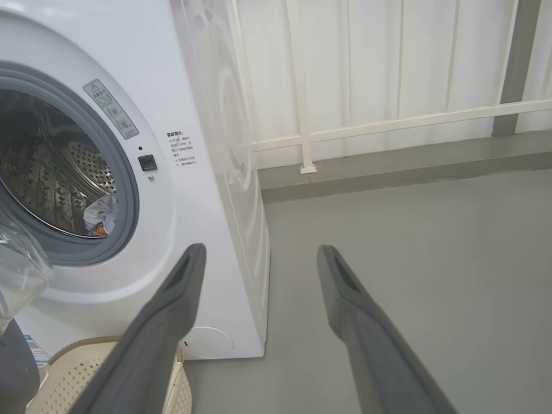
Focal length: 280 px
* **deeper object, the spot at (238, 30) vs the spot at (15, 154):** spot at (238, 30)
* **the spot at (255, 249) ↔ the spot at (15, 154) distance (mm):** 531
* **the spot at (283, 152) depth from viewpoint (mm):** 1195
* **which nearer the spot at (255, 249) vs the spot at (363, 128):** spot at (255, 249)
